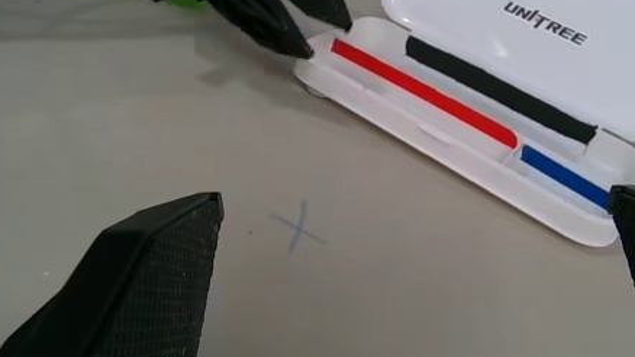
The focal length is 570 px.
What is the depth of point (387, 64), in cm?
33.1
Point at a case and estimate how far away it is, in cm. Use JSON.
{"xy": [529, 60], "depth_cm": 32.9}
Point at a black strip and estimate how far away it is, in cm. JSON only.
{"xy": [477, 80], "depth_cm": 33.6}
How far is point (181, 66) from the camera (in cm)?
32.8
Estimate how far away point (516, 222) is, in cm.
28.1
